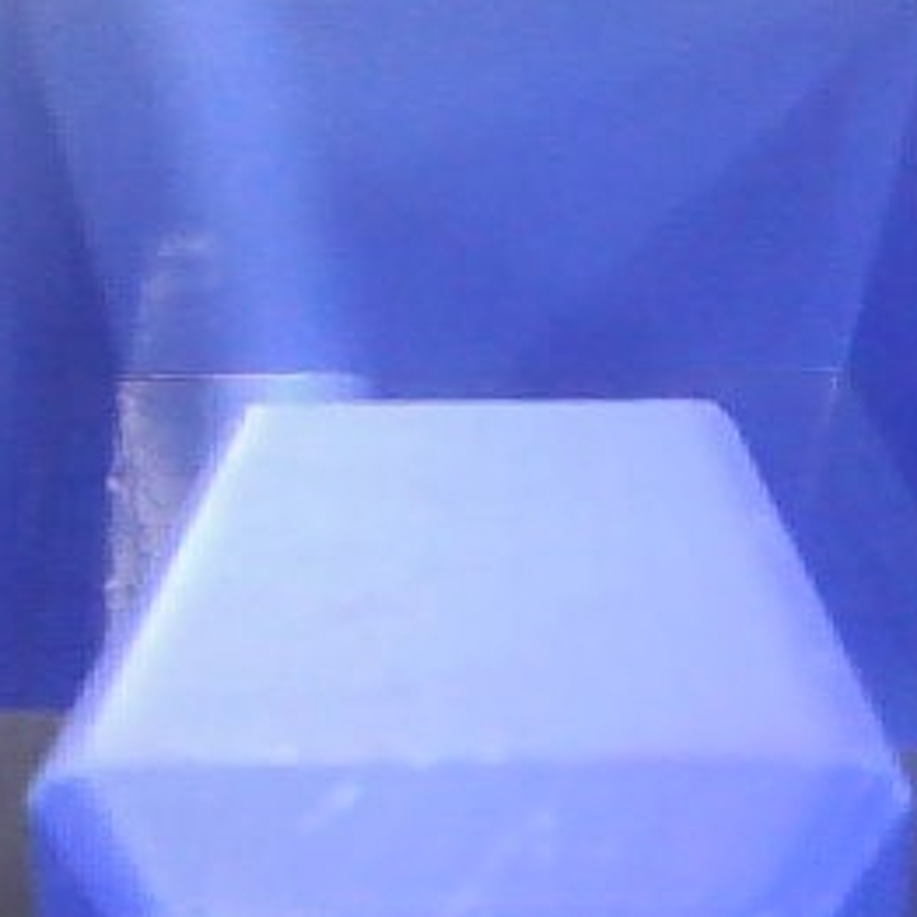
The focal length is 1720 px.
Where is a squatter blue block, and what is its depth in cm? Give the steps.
Pixel: (477, 803)
Edge pixels: (43, 899), (901, 899)
Size in pixels = 901 - 43 = 858 px
Real size ≈ 4.2 cm
Depth = focal length * real size / size in pixels = 1720 * 4.2 / 858 = 8.4 cm
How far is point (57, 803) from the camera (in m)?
0.085
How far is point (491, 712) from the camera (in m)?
0.090
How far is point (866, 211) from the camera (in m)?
0.630
